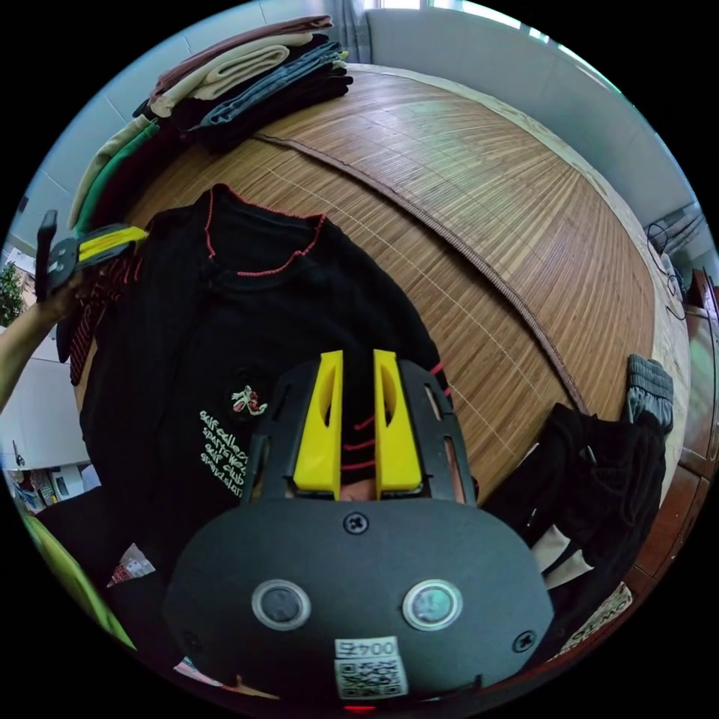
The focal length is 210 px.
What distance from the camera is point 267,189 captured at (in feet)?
0.535

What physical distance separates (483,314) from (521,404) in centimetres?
7.9

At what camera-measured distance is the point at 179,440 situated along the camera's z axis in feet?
0.481

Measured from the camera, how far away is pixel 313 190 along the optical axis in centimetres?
15.9

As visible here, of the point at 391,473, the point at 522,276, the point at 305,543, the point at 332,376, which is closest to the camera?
the point at 305,543

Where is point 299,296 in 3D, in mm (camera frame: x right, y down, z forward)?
(-48, -53, 153)

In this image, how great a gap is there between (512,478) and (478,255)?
0.180 meters

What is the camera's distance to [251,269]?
0.156 m

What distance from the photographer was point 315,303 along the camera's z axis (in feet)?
0.497

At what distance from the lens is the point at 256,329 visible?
0.153m

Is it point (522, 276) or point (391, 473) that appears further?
point (522, 276)

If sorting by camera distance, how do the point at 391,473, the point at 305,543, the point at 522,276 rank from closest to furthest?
the point at 305,543 → the point at 391,473 → the point at 522,276

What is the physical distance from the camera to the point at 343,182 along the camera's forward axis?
15.8 centimetres

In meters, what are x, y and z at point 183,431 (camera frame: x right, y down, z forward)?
(-0.167, 0.061, 0.148)

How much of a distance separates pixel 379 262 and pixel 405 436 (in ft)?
0.428

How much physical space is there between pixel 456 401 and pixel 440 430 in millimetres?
76

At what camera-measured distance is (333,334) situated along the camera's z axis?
150mm

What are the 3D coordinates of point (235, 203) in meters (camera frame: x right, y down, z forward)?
(-0.134, -0.173, 0.158)

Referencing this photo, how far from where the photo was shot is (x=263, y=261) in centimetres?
15.5

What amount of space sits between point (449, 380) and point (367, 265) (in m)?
0.102

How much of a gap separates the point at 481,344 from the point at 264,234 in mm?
204

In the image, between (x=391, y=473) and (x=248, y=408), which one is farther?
(x=248, y=408)
